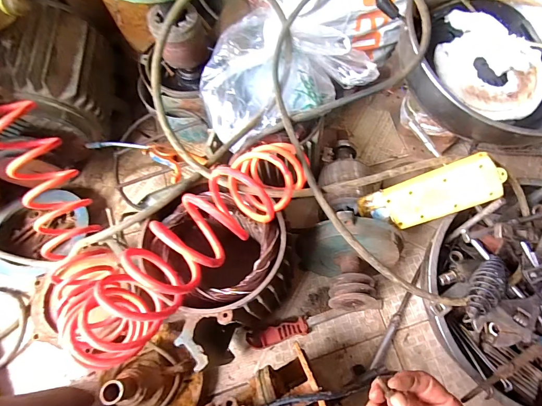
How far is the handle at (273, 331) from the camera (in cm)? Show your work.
Edges: (247, 343), (308, 323)
Actual size ≈ 10.1 cm
Apparent size = √((308 - 247)² + (343 - 323)²) = 64 px
Focal length ≈ 320 px
Distance from the camera = focal length × actual size / apparent size = 320 × 10.1 / 64 = 50.5 cm
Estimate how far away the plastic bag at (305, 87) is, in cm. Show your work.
Edges: (212, 129), (363, 52)
Actual size ≈ 25.7 cm
Apparent size = √((363 - 212)² + (129 - 52)²) = 169 px
Distance from the camera = focal length × actual size / apparent size = 320 × 25.7 / 169 = 48.7 cm
